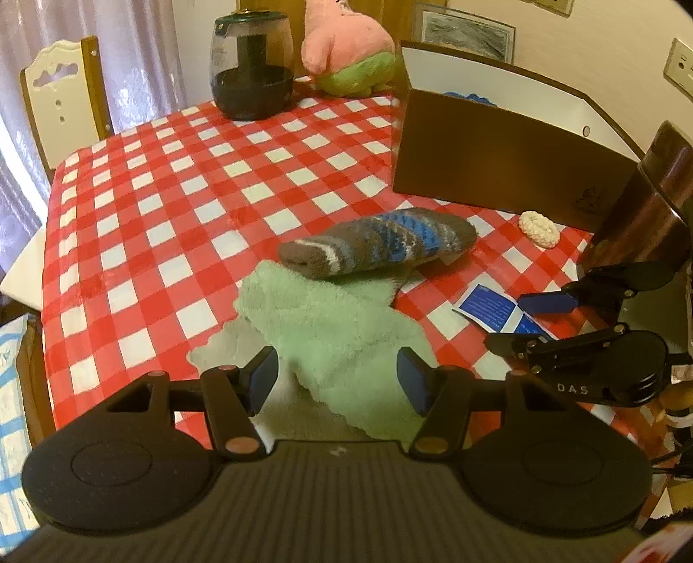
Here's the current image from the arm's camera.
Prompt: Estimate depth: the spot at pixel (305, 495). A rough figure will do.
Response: 2 inches

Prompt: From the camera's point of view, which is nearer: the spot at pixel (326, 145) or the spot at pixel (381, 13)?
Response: The spot at pixel (326, 145)

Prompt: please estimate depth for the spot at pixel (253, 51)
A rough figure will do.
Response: 14 inches

